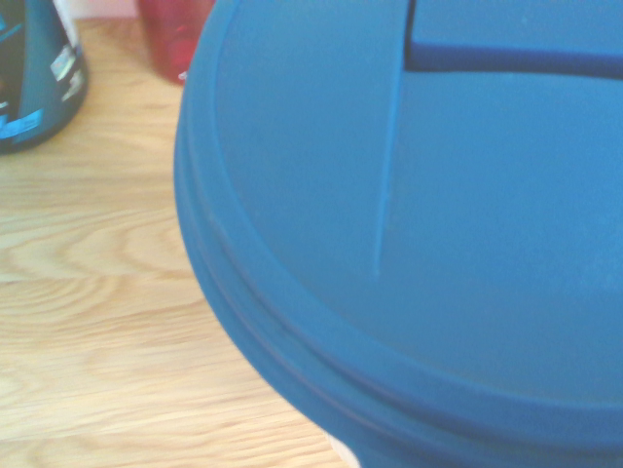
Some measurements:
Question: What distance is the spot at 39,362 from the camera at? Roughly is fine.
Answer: 14 in

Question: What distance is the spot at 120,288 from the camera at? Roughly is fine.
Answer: 15 in

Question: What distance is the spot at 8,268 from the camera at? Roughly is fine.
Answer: 15 in

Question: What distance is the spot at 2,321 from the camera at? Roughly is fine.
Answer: 15 in

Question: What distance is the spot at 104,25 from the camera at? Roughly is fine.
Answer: 19 in

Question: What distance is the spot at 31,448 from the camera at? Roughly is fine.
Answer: 13 in

